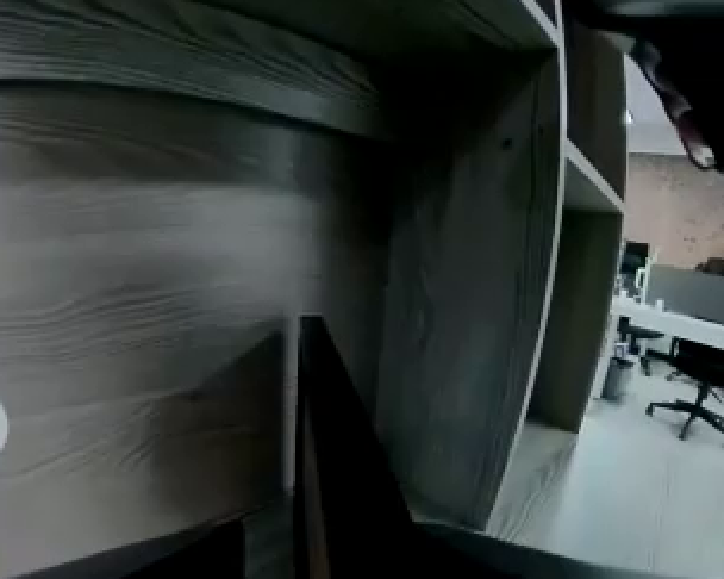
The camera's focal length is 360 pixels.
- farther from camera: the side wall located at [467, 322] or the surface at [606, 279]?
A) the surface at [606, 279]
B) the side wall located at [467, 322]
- A
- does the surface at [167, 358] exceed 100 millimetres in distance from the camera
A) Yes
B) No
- A
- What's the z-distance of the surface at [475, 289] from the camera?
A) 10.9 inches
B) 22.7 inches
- A
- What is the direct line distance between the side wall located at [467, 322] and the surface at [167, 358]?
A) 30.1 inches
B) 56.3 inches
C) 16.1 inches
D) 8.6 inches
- D
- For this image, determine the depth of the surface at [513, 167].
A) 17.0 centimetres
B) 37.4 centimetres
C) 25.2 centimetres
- C
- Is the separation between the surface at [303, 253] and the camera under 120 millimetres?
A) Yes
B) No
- B
